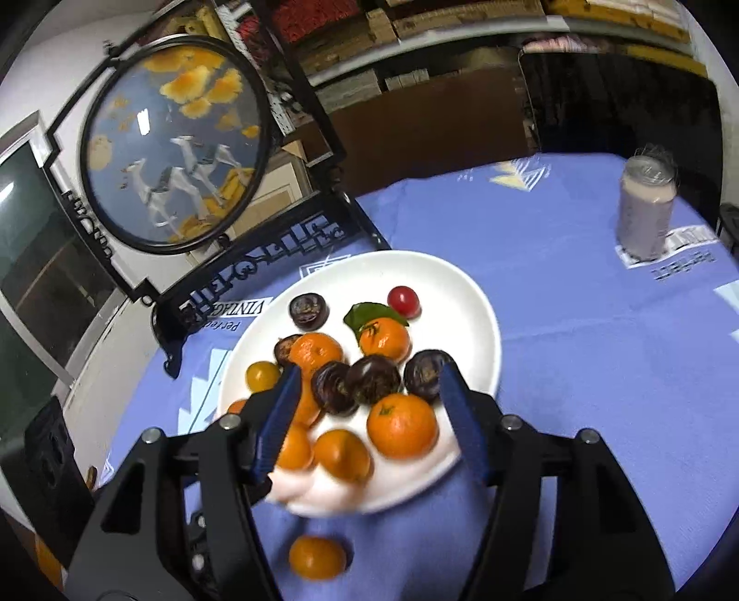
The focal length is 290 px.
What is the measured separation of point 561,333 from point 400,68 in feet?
3.35

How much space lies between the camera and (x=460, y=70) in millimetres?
726

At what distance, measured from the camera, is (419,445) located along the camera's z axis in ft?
0.50

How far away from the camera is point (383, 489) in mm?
146

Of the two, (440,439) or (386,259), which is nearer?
(440,439)

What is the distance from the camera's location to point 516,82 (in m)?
0.64

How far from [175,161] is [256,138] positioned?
11.3 centimetres

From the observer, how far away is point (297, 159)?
99.7 centimetres

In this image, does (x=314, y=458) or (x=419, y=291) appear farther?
(x=419, y=291)

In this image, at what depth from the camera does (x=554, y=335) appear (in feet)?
0.63

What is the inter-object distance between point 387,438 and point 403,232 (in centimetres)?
28.5

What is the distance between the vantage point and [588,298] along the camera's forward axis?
0.20 metres

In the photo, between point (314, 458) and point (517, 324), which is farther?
point (517, 324)

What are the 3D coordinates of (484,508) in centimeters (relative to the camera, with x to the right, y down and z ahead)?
(7.2, 13.4, 12.8)

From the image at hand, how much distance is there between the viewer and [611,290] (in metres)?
0.19

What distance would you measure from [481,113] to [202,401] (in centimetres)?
104.7

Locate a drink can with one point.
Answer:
[647, 213]

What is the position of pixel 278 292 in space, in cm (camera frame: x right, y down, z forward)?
(-13.2, -0.1, 39.7)
